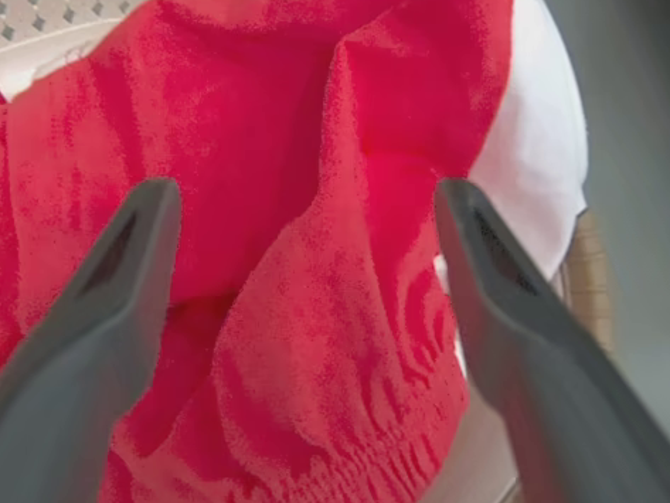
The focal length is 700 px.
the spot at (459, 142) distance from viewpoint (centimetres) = 15
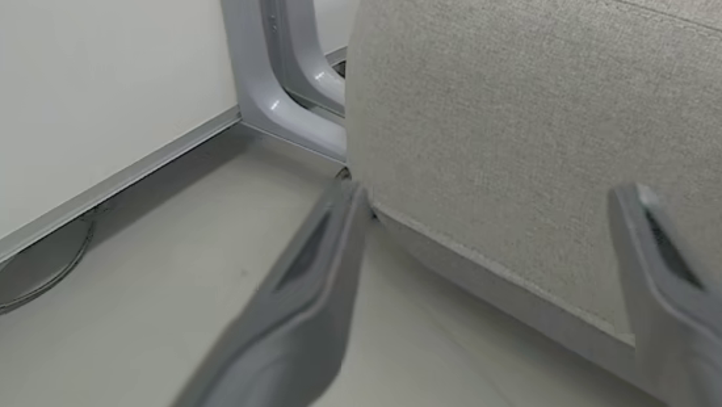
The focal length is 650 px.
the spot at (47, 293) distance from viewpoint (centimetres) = 65
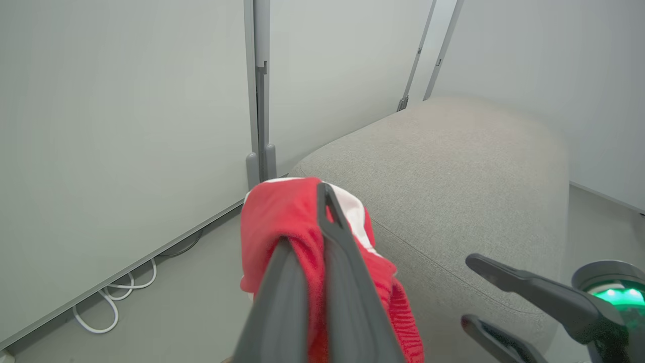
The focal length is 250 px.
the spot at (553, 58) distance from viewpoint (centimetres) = 100
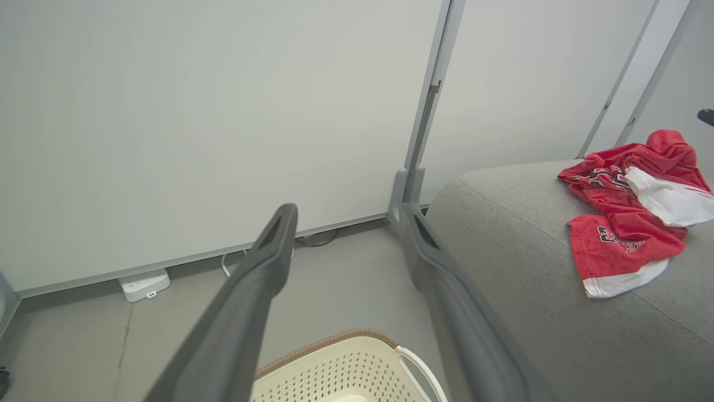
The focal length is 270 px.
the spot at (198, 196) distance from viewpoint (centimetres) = 59
